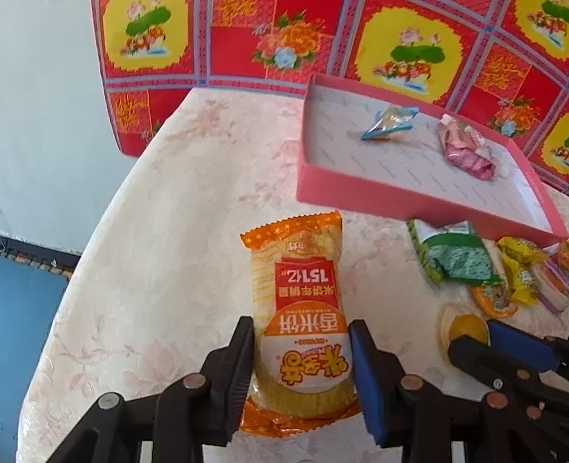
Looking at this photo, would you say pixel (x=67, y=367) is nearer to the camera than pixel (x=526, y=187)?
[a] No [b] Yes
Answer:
[b]
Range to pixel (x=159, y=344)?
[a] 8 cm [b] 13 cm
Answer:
[b]
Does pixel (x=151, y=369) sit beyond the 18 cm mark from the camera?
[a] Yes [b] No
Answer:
[b]
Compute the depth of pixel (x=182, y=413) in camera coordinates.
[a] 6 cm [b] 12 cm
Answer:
[a]
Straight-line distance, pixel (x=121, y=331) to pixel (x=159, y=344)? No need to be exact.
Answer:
2 cm
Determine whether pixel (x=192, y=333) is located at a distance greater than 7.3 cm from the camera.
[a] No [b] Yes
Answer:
[b]
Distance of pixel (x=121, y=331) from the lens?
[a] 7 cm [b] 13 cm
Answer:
[b]
